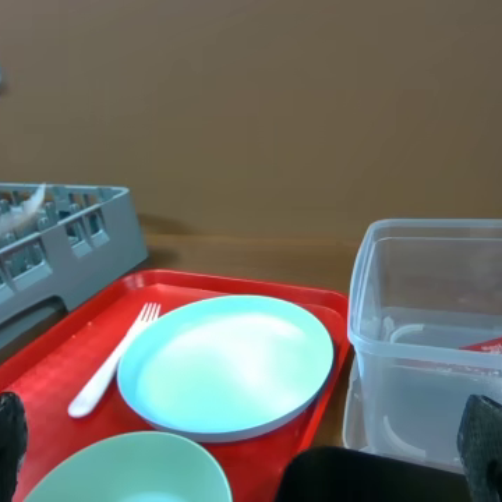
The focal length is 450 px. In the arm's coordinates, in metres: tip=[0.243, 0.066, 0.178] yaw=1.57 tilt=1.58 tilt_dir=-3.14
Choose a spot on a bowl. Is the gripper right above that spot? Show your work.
Bowl: at (152, 466)
Where the gripper would land: below the picture
Error right in the picture ≈ -0.075 m
Error up in the picture ≈ 0.125 m
Picture right, in the arm's axes = (cos(yaw), sin(yaw)) = (cos(1.57), sin(1.57)) = (0.001, 1.000)
Picture up, in the arm's axes = (-sin(yaw), cos(yaw)) = (-1.000, 0.001)
Move = error right · picture right + error up · picture up = -0.075 · (0.001, 1.000) + 0.125 · (-1.000, 0.001) = (-0.125, -0.075) m
Target = tip + move = (0.243, 0.066) + (-0.125, -0.075) = (0.118, -0.009) m
Distance to move = √((-0.125)² + (-0.075)²) = 0.146 m
Lined up (within 0.02 m)? 0.146 ≥ 0.02, so no
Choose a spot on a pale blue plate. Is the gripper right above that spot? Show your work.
Pale blue plate: at (223, 371)
Where the gripper would land: below the picture
Error right in the picture ≈ -0.039 m
Error up in the picture ≈ 0.241 m
Picture right, in the arm's axes = (cos(yaw), sin(yaw)) = (cos(1.57), sin(1.57)) = (0.001, 1.000)
Picture up, in the arm's axes = (-sin(yaw), cos(yaw)) = (-1.000, 0.001)
Move = error right · picture right + error up · picture up = -0.039 · (0.001, 1.000) + 0.241 · (-1.000, 0.001) = (-0.241, -0.039) m
Target = tip + move = (0.243, 0.066) + (-0.241, -0.039) = (0.002, 0.027) m
Distance to move = √((-0.241)² + (-0.039)²) = 0.244 m
Lined up (within 0.02 m)? 0.244 ≥ 0.02, so no
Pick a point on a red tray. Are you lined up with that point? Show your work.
Red tray: at (46, 371)
Where the gripper would land: below the picture
Error right in the picture ≈ -0.210 m
Error up in the picture ≈ 0.268 m
Picture right, in the arm's axes = (cos(yaw), sin(yaw)) = (cos(1.57), sin(1.57)) = (0.001, 1.000)
Picture up, in the arm's axes = (-sin(yaw), cos(yaw)) = (-1.000, 0.001)
Move = error right · picture right + error up · picture up = -0.210 · (0.001, 1.000) + 0.268 · (-1.000, 0.001) = (-0.268, -0.210) m
Target = tip + move = (0.243, 0.066) + (-0.268, -0.210) = (-0.025, -0.144) m
Distance to move = √((-0.268)² + (-0.210)²) = 0.340 m
Lined up (within 0.02 m)? 0.340 ≥ 0.02, so no
